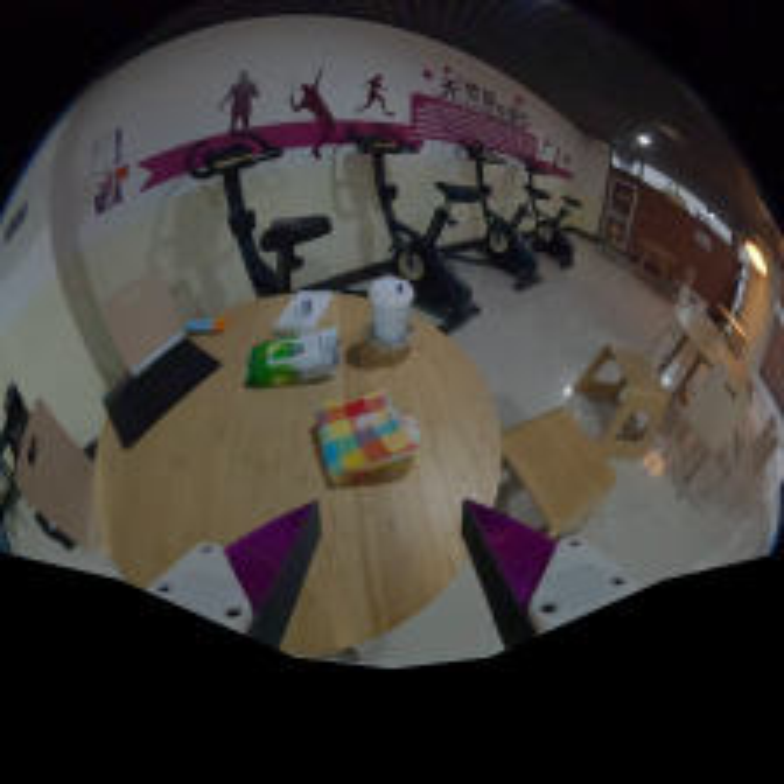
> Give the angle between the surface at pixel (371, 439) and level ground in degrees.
13
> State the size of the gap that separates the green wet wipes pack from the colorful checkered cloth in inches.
4.7
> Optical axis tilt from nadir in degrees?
44
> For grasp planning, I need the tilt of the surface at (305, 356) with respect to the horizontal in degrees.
6
